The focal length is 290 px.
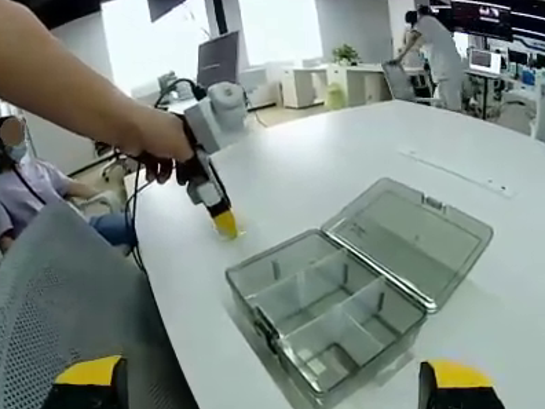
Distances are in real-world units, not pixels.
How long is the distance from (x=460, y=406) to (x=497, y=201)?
49.6cm

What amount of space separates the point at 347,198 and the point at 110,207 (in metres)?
1.14

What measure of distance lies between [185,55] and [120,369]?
466.0cm

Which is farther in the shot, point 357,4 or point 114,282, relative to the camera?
point 357,4

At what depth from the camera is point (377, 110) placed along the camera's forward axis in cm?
104.9

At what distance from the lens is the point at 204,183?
1.153ft

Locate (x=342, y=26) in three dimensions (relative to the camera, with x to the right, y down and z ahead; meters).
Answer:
(1.360, -3.495, 4.787)

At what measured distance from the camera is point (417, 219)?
0.971 feet

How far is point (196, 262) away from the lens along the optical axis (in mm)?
380

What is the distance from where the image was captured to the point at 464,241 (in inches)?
9.69

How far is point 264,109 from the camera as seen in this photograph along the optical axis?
5007 millimetres

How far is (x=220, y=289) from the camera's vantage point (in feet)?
1.07

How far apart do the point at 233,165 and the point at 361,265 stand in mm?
483

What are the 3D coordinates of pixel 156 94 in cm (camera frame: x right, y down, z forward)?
(-112.8, -111.3, 256.1)

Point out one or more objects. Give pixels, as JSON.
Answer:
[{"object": "clear box", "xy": [330, 327]}, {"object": "grey mesh chair", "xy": [62, 339]}]

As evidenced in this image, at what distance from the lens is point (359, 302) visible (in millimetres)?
231

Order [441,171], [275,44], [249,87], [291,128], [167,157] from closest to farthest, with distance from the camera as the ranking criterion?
[167,157] < [441,171] < [291,128] < [249,87] < [275,44]

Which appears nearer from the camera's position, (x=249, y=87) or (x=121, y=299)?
(x=121, y=299)
